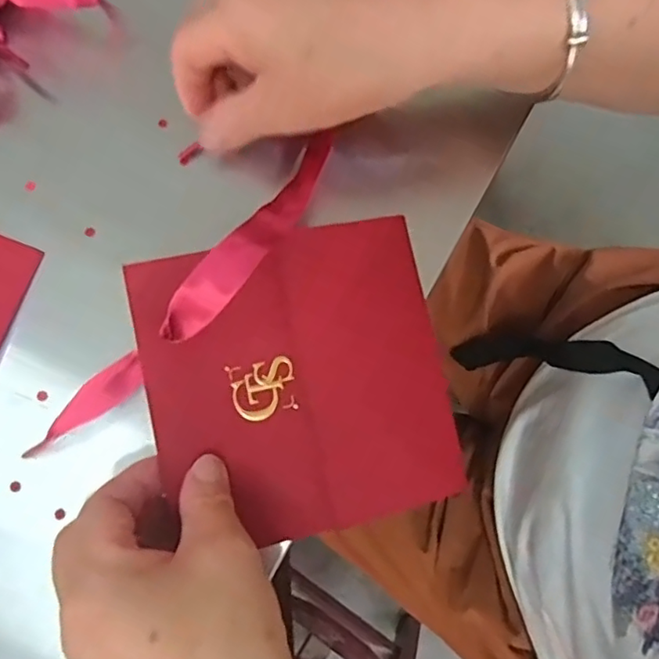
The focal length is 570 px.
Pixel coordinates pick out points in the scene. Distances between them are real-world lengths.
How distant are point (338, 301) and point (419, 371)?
51 mm

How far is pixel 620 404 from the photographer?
332 mm

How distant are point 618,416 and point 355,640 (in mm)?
596

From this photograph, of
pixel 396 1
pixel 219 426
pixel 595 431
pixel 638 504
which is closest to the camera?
pixel 396 1

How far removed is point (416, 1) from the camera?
0.235 metres

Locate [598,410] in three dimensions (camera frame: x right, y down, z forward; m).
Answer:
(0.163, 0.049, 0.347)

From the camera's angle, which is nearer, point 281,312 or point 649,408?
point 281,312

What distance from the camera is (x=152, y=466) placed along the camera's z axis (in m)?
0.251

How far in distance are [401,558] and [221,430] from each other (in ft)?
0.798

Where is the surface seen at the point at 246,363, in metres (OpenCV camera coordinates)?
(-0.039, 0.016, 0.271)

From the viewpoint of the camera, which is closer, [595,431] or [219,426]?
[219,426]

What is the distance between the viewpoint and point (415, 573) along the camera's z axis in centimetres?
43.4

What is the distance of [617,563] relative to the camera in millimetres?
289

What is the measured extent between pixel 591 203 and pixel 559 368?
0.932m

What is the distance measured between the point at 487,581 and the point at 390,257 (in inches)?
10.21

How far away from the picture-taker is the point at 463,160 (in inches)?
13.77

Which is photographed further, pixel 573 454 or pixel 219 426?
pixel 573 454

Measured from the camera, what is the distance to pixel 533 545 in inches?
14.69

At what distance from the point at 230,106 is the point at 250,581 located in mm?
207

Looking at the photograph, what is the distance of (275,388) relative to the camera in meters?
0.272

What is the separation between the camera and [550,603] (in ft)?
1.144

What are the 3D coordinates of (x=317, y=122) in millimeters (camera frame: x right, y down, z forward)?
(-5, -92, 255)

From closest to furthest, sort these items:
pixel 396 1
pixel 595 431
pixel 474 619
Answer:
pixel 396 1 < pixel 595 431 < pixel 474 619
